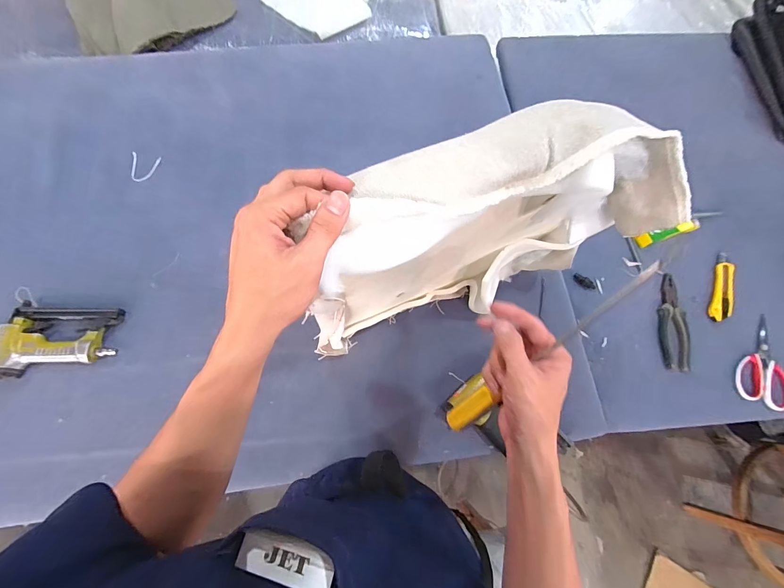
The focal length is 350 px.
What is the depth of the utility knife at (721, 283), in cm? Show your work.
Opposite edges: (726, 255), (714, 322)
Physical size parallel to the image plane ≈ 14.0 cm
Apparent size = √((726 - 714)² + (322 - 255)²) = 68 px
Depth = focal length · physical size / apparent size = 350 · 14.0 / 68 = 72.1 cm
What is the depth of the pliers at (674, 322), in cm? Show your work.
Opposite edges: (668, 273), (677, 370)
Physical size parallel to the image plane ≈ 19.4 cm
Apparent size = √((677 - 668)² + (370 - 273)²) = 97 px
Depth = focal length · physical size / apparent size = 350 · 19.4 / 97 = 70.0 cm
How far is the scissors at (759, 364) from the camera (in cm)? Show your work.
Opposite edges: (763, 315), (763, 404)
Physical size parallel to the image plane ≈ 17.3 cm
Apparent size = 404 - 315 = 89 px
Depth = focal length · physical size / apparent size = 350 · 17.3 / 89 = 68.0 cm
